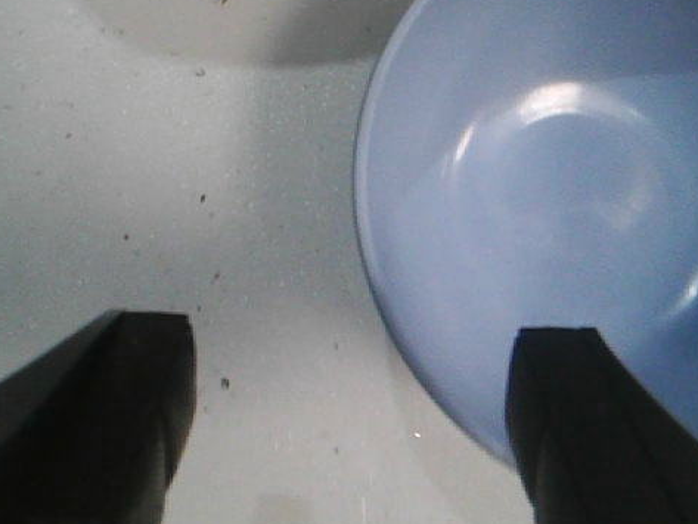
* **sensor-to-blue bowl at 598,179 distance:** 217 millimeters
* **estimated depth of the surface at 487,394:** 178 millimeters
